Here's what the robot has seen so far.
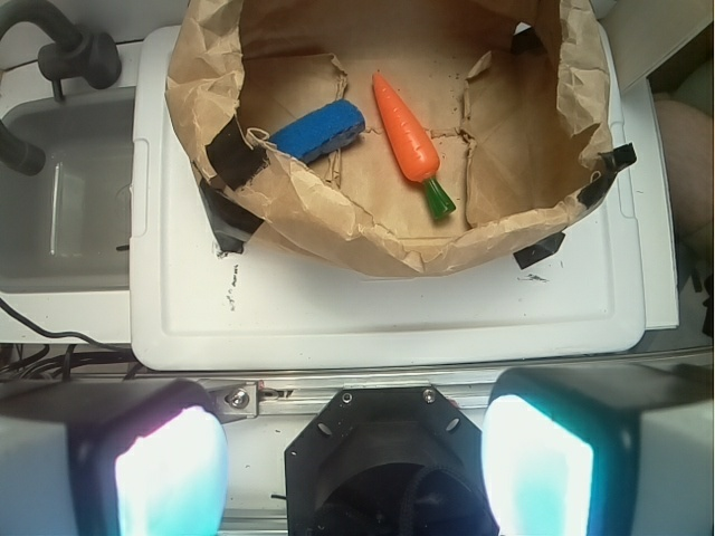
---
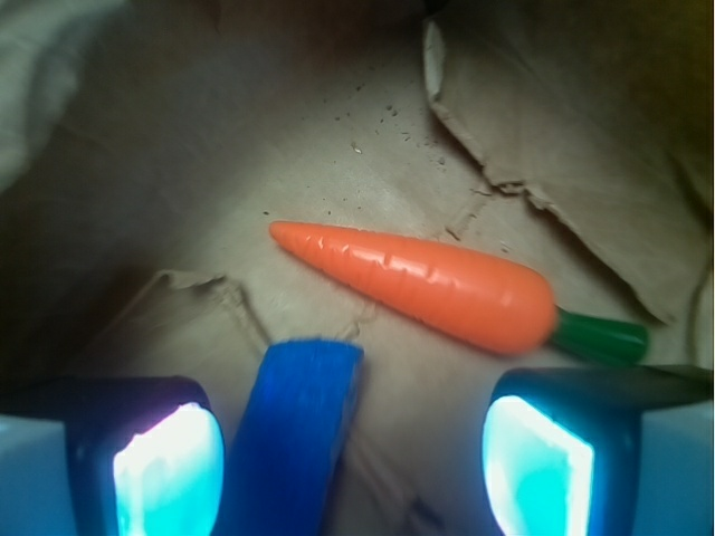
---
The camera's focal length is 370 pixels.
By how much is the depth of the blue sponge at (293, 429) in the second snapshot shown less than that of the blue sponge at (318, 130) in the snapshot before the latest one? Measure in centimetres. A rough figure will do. 18 centimetres
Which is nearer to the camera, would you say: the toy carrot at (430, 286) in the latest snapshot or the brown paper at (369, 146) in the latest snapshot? The toy carrot
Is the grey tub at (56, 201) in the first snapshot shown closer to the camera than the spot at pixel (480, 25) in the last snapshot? Nope
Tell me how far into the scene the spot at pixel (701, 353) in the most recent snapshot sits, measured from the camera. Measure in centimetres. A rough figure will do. 12 centimetres
